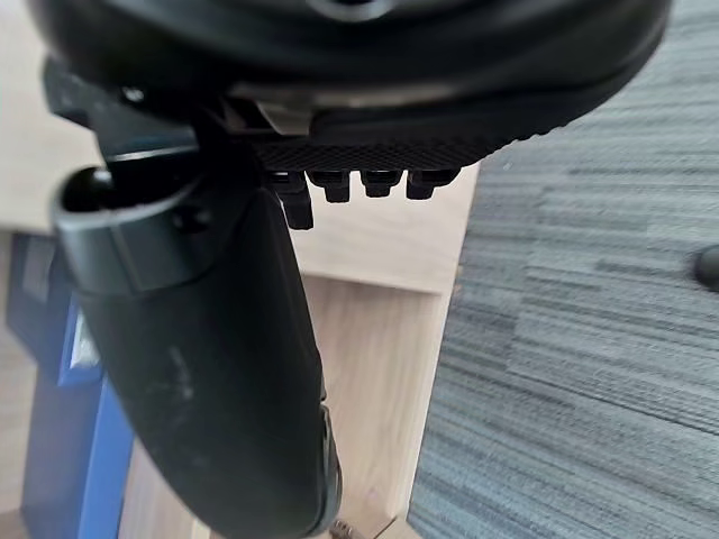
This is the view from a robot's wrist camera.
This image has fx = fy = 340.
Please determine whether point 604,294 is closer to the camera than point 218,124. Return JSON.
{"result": false}

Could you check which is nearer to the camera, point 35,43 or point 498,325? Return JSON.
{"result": "point 35,43"}

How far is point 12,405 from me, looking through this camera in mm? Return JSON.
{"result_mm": 295}

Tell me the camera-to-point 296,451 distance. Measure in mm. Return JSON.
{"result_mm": 73}

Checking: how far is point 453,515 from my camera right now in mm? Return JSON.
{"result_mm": 577}

